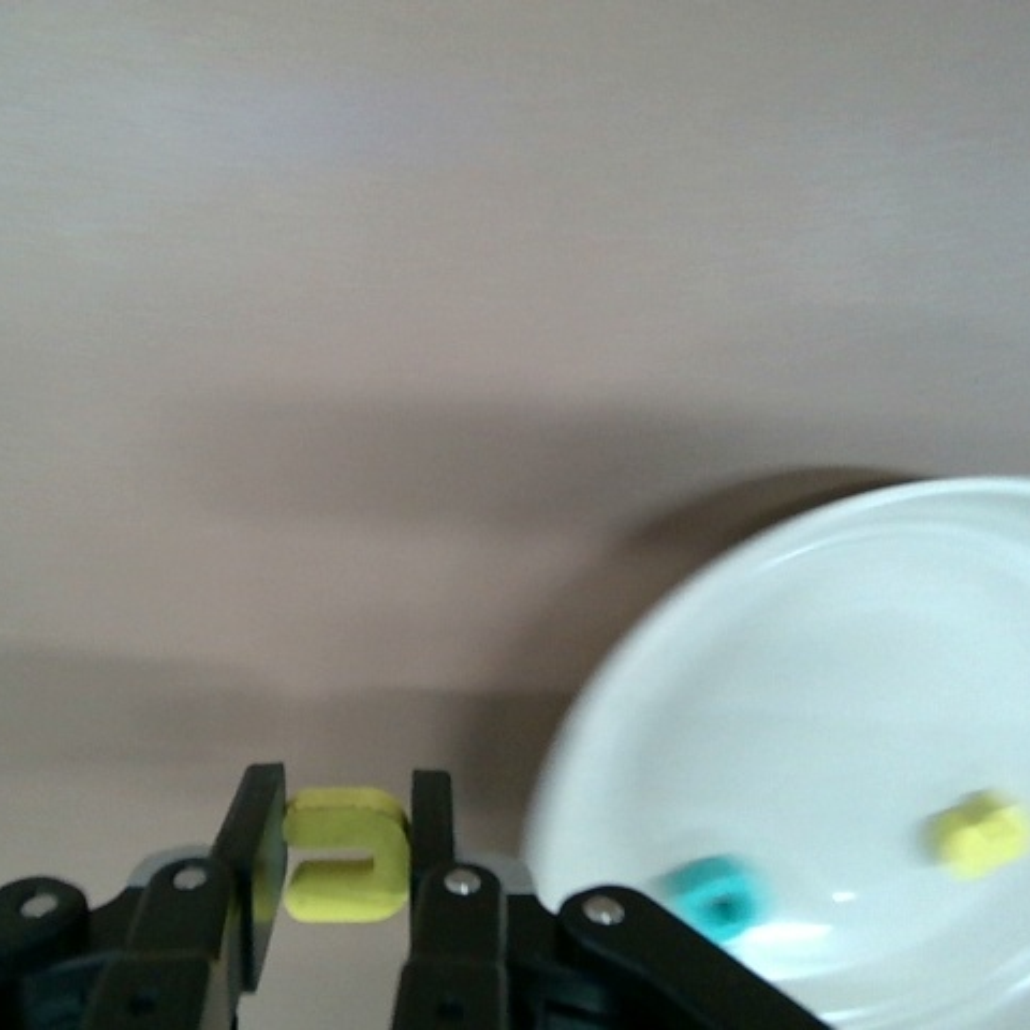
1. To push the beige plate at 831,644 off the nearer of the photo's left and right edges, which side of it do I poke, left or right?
left
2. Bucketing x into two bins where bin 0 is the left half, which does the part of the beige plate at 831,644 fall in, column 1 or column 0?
column 1
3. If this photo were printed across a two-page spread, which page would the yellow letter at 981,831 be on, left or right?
right
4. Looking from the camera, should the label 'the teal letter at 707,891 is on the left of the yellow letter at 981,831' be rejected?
no
